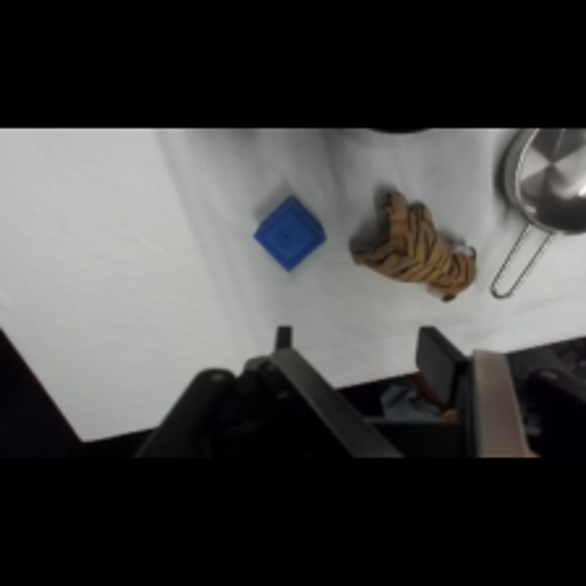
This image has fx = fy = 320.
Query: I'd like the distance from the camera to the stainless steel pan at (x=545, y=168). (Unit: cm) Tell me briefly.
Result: 34.6 cm from the camera.
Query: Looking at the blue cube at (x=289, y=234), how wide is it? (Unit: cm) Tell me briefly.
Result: Just about 5.7 cm.
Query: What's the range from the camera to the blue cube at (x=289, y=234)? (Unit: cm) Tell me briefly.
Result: About 33.3 cm.
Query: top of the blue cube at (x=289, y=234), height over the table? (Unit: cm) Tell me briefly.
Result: It reaches 5.1 cm.
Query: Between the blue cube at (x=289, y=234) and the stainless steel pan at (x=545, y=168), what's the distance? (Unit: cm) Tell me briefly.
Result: Looks like 29.0 cm.
